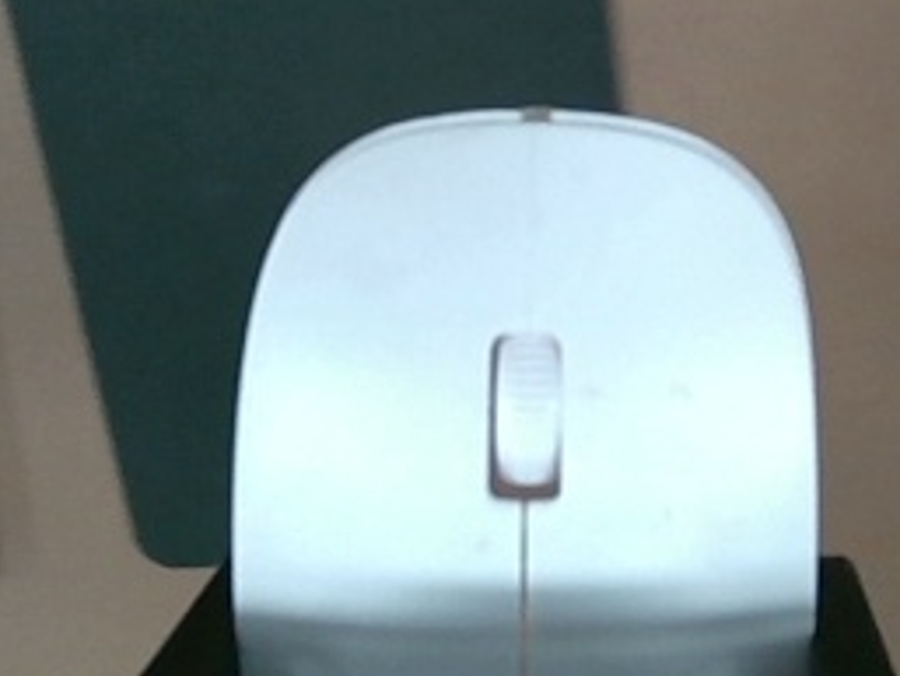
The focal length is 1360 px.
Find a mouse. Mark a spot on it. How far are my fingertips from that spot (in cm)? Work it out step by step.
Where the fingertips would meet: at (535, 665), depth ≈ 16.4 cm
Mouse: at (527, 495), depth ≈ 12.9 cm
Forward = object depth − fingertip depth = 12.9 − 16.4 = -3.5 cm
Right of the fingertips ≈ 0.1 cm
Down from the fingertips ≈ -3.0 cm
Total distance = √(forward² + right² + down²) = √((-3.5)² + 0.1² + (-3.0)²) = 4.6 cm
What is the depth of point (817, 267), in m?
0.354
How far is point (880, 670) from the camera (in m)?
0.132
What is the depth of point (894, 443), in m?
0.365
